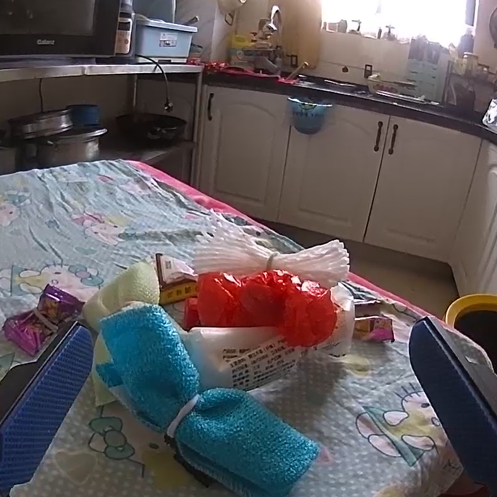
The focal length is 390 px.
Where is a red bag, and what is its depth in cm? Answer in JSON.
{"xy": [286, 302], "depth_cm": 26.3}
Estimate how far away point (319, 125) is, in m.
1.549
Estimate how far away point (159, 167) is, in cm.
184.8
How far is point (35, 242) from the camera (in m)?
0.458
